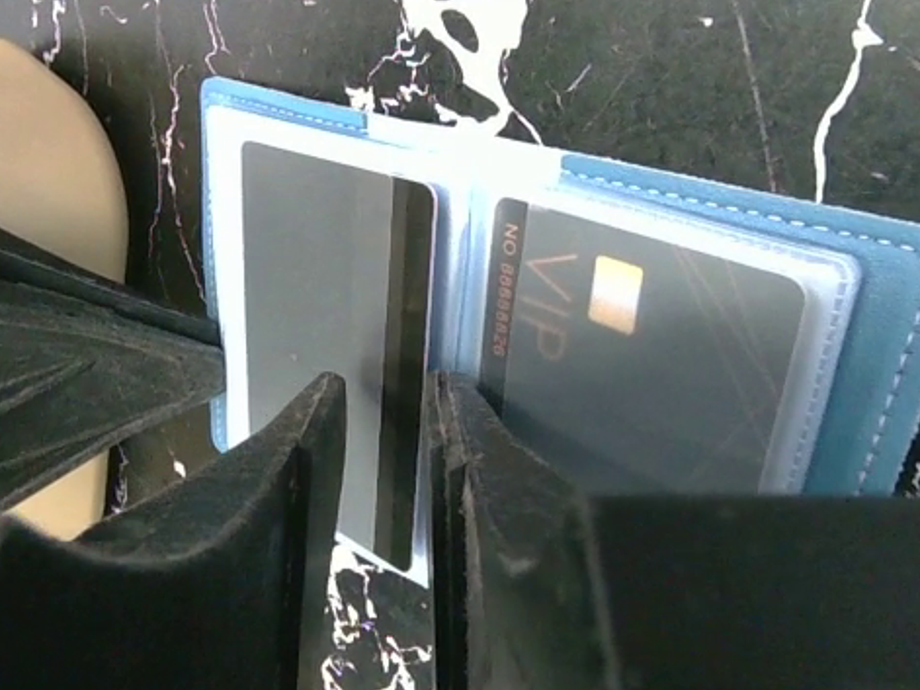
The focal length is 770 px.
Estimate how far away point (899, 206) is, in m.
0.10
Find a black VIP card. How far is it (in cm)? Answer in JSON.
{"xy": [639, 350], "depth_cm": 11.8}
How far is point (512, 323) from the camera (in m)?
0.13
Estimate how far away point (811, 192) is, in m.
0.10
